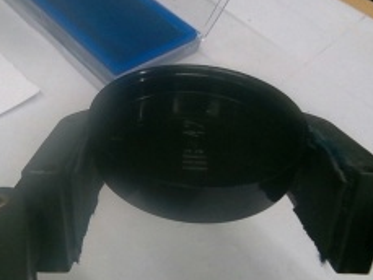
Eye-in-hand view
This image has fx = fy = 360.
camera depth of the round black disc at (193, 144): 8.9 cm
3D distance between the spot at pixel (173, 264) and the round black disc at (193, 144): 10.1 cm
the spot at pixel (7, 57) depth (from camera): 22.7 cm
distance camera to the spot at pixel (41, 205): 6.1 cm
